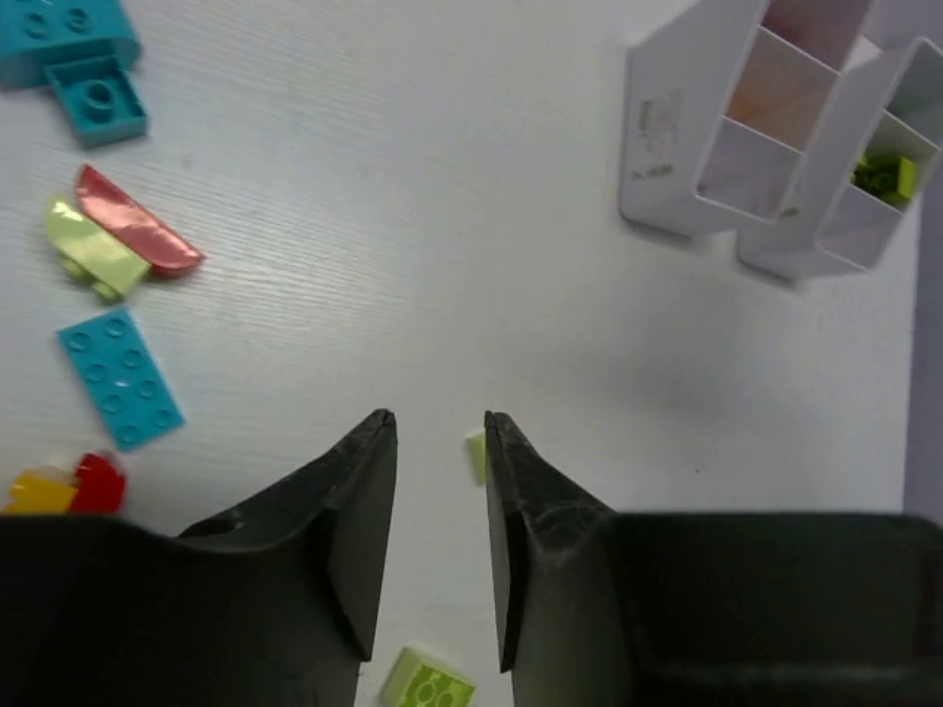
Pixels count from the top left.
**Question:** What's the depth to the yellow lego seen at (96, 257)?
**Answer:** Around 26.0 cm.

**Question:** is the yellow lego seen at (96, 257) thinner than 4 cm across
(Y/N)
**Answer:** Y.

